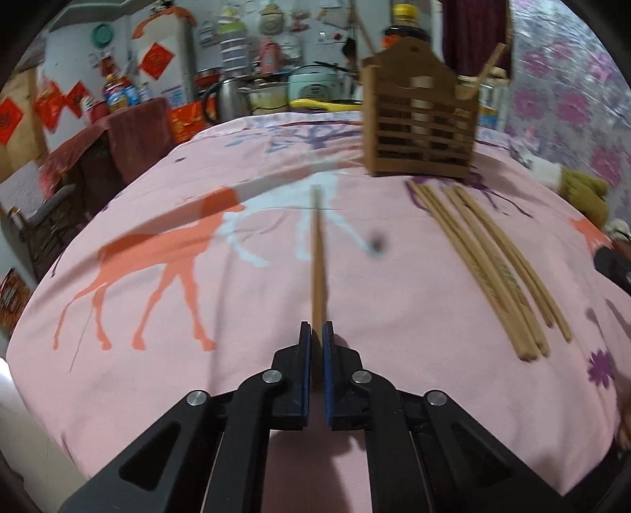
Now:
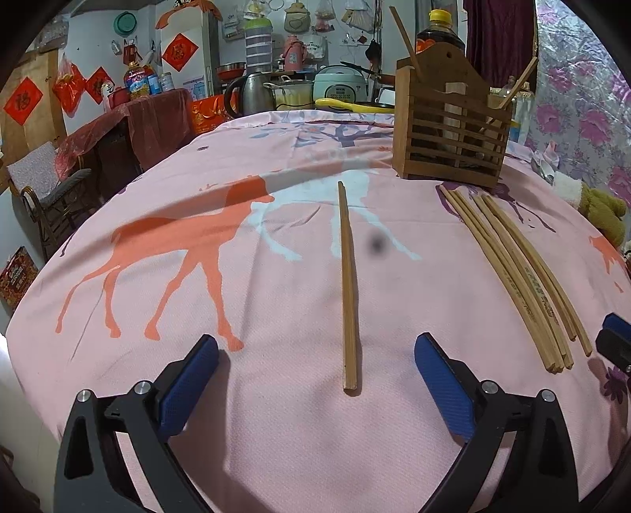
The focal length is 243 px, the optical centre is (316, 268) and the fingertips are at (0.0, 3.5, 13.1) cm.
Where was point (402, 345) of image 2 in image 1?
[367, 341]
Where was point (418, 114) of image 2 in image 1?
[384, 111]
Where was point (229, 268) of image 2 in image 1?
[203, 278]
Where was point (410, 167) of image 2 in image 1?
[379, 165]
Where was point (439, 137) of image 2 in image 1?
[406, 132]
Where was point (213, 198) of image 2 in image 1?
[189, 211]
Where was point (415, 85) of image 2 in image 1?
[379, 83]
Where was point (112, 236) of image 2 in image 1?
[98, 254]
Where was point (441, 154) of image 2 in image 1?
[410, 149]
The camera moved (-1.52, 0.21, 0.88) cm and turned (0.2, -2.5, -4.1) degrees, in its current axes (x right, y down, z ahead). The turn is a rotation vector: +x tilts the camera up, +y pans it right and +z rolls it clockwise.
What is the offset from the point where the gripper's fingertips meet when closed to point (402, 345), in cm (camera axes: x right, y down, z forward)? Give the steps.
Match in image 1: (367, 341)
Lens distortion: too large to triangulate
Depth by eye ≈ 11.3 cm
Right of the camera ≈ 4.3 cm
Down from the camera ≈ 3.9 cm
From the fingertips = (right, down, depth) - fingertips = (4.3, 3.9, 11.3) - (0.0, 3.5, 13.1) = (4.3, 0.4, -1.8) cm
Would the fingertips close on that exact spot? maybe
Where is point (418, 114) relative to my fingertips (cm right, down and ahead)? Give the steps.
Match in image 1: (384, 111)
Lens distortion: too large to triangulate
Depth by eye ≈ 21.0 cm
Right of the camera ≈ 11.1 cm
Down from the camera ≈ -17.0 cm
From the fingertips = (right, down, depth) - fingertips = (11.1, -17.0, 21.0) - (0.0, 3.5, 13.1) = (11.1, -20.5, 7.9) cm
Would the fingertips close on that exact spot? no
